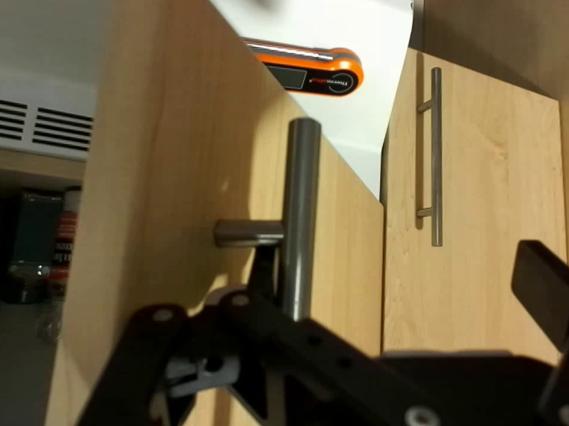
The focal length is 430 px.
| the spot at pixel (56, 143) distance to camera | 37.2cm |
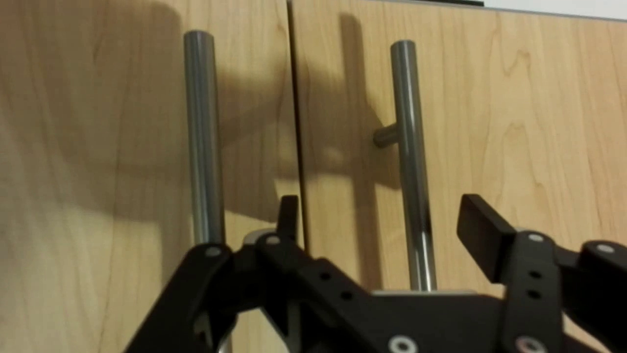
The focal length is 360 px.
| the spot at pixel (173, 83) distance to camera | 16.5cm |
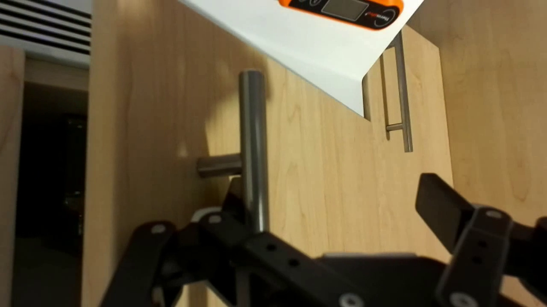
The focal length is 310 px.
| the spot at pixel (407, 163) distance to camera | 50.8cm |
